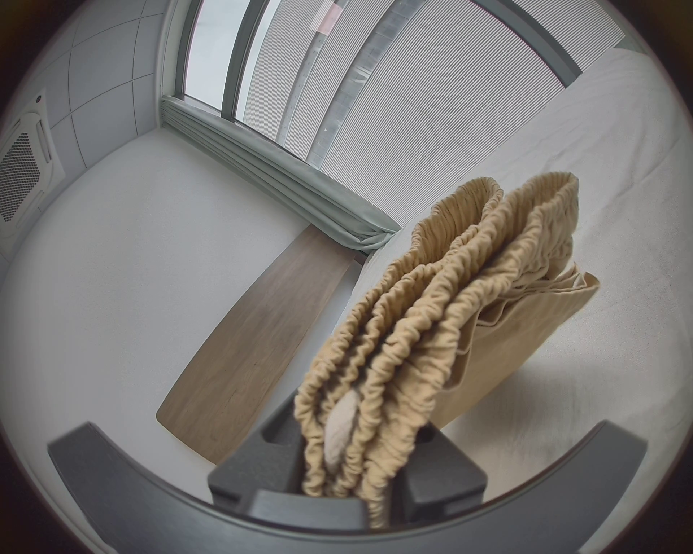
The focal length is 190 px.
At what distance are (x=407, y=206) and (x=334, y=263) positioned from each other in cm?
58.2

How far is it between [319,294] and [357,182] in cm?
72.7

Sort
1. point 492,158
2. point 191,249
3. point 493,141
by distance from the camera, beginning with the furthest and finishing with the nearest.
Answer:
1. point 191,249
2. point 493,141
3. point 492,158

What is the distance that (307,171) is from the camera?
1044 millimetres

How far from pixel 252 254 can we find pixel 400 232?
2.876 ft

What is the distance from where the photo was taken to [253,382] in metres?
0.730

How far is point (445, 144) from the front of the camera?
0.754 m

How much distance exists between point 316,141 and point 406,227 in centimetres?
77.5

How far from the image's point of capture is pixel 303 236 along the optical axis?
1191 millimetres

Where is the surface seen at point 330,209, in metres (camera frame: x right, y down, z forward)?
(-0.099, -0.426, 1.131)

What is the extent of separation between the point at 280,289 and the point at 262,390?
515mm

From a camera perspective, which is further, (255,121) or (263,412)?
(255,121)

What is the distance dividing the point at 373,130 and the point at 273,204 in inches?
32.93

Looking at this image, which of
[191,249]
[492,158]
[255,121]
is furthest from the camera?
[255,121]

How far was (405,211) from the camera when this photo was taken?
109.8cm

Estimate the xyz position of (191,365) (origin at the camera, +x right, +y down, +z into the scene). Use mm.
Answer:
(-699, 399, 652)

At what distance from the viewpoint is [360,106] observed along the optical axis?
2.555 feet

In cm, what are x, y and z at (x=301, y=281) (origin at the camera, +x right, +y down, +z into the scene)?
(-25.4, 2.3, 105.5)

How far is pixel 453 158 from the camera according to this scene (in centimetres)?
78.4

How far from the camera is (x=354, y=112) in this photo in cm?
81.2

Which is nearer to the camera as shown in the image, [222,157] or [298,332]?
[298,332]

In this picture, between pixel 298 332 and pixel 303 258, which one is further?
pixel 303 258

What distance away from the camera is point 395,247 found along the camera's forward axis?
94.1 cm
